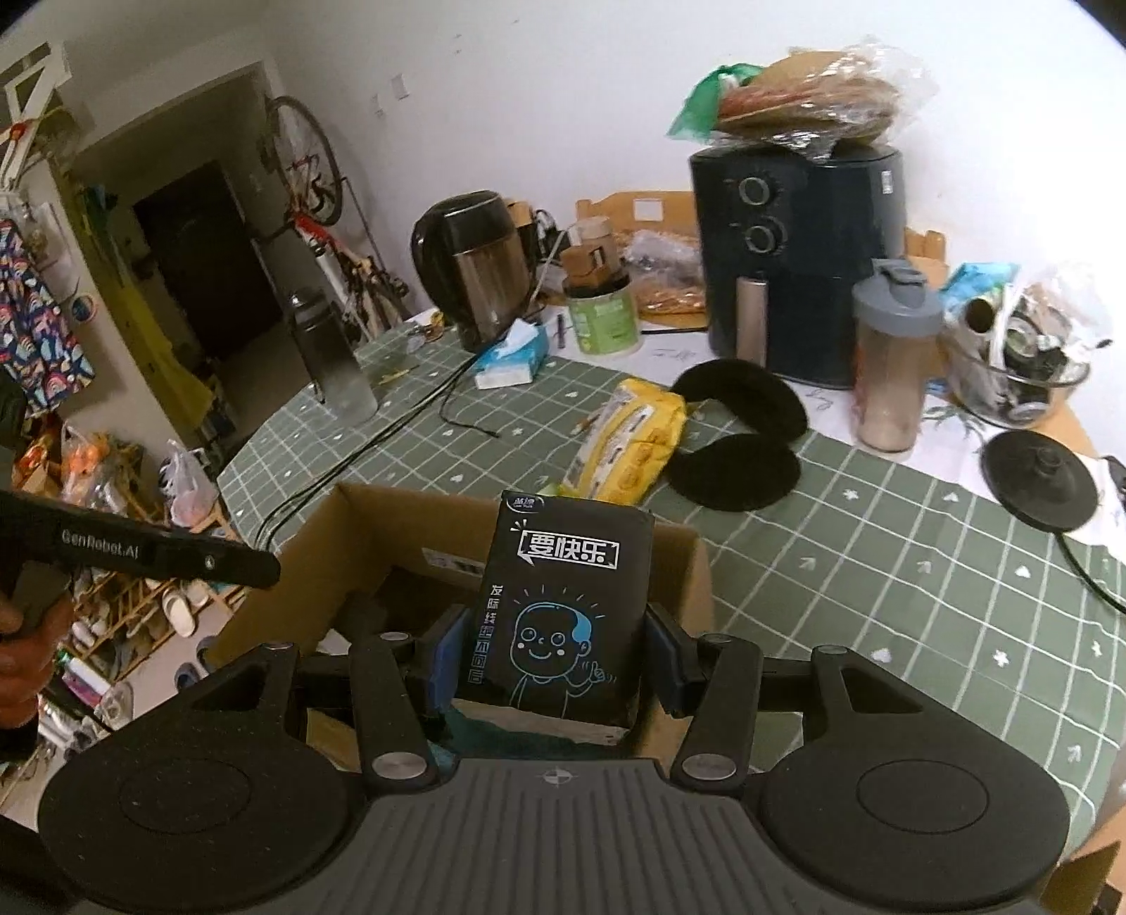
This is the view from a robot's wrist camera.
Question: the black tissue pack located at column 564, row 606 how wide
Answer: approx. 4.2 centimetres

Question: Please report the distance between the lens and the green tub located at column 606, row 317.
Answer: approx. 70.3 centimetres

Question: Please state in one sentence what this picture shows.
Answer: The picture shows a gripper holding a black package with a cartoon face over an open cardboard box on a cluttered household table.

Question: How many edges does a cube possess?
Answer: Twelve edges.

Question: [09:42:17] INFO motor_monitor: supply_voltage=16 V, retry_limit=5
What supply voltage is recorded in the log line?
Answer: The recorded supply voltage is 16 V.

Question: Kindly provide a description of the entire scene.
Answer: A table covered with a green checked cloth holds a kettle, an air fryer, bottles, a yellow package and various other household items. In the foreground, a dark gripper holds a black package above an open cardboard box. To the left, a doorway, a bicycle and a rack of shoes can be seen.

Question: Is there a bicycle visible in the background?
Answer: Yes, there is.

